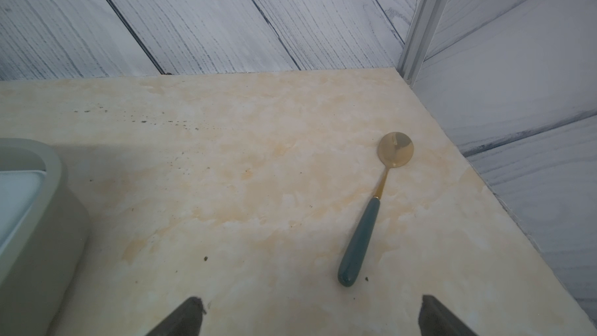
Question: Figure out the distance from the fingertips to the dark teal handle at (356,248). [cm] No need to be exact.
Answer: about 10cm

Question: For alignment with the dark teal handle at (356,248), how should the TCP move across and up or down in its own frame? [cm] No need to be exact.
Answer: right 4cm, then down 5cm

